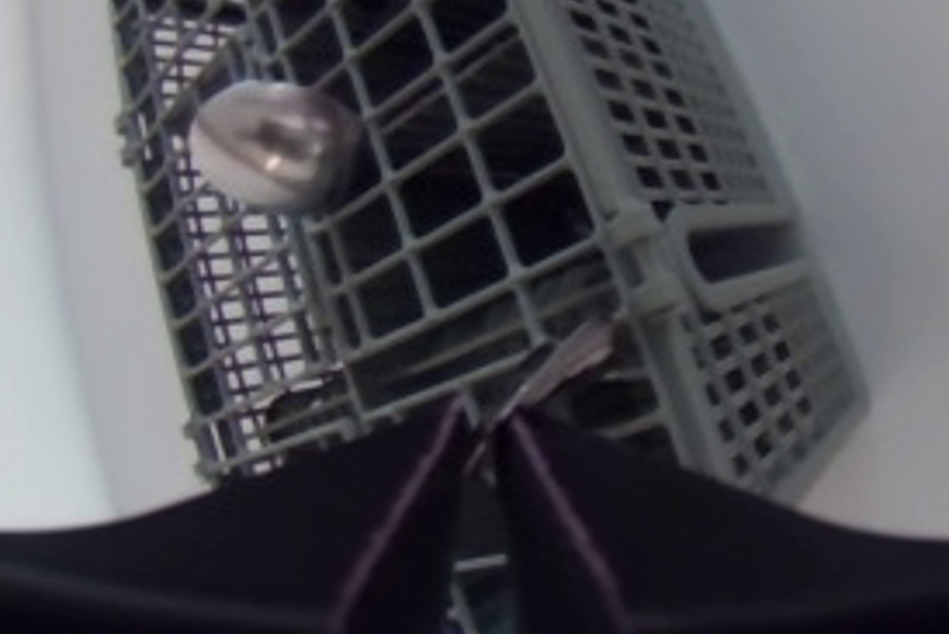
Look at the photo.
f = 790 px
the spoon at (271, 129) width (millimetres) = 34
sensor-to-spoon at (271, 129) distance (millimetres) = 150
